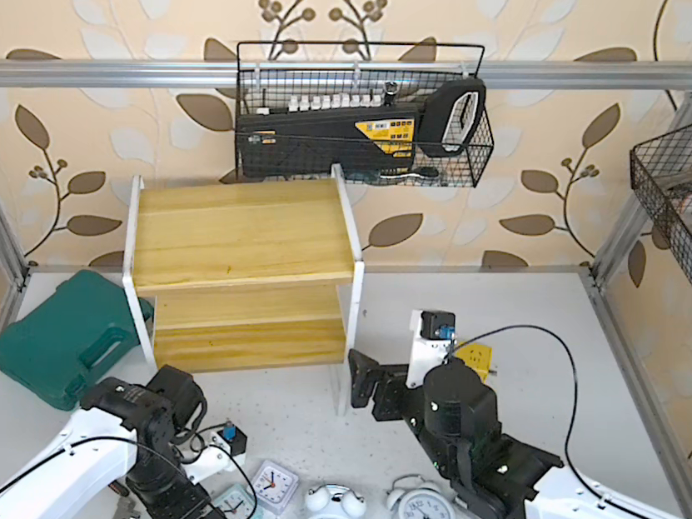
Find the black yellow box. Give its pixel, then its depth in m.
(300, 141), 0.846 m
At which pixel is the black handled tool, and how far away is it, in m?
(440, 101), 0.852 m
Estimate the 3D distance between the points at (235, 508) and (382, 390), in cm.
32.0
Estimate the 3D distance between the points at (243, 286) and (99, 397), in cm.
24.1
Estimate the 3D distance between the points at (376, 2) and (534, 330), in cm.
52.3
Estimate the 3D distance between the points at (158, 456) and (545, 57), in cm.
81.3
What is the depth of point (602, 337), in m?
1.129
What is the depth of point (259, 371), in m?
0.907
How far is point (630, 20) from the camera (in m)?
0.888
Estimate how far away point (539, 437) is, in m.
0.634
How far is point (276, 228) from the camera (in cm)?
81.2
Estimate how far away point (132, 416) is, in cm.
58.3
